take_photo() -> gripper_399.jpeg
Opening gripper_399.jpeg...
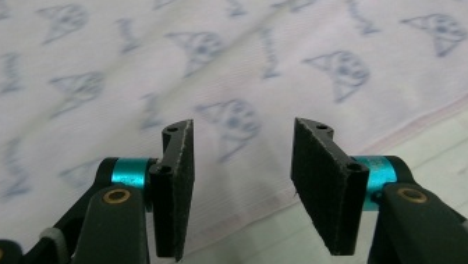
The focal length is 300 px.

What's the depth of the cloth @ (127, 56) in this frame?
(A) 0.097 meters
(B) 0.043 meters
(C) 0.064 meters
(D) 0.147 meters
D
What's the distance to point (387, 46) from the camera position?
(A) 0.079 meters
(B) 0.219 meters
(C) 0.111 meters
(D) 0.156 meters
D
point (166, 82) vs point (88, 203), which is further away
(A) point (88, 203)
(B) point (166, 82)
B
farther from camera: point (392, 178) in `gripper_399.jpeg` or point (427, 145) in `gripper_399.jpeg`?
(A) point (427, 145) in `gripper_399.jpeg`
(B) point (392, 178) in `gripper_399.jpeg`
A
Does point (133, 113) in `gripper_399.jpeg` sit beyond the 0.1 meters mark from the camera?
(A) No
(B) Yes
B
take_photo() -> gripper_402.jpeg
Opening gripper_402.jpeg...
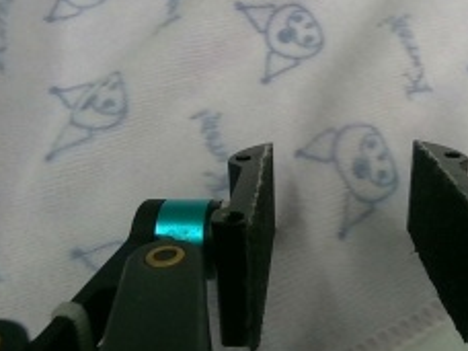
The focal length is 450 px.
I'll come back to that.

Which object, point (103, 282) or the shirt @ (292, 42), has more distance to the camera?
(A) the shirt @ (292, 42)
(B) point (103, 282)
A
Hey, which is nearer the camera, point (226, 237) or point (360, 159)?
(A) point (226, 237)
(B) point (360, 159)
A
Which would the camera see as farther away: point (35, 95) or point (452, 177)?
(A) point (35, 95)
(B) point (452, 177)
A
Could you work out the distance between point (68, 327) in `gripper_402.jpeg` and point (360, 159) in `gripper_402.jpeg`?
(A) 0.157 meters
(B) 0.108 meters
B
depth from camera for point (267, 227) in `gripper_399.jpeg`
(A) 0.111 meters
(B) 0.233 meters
A
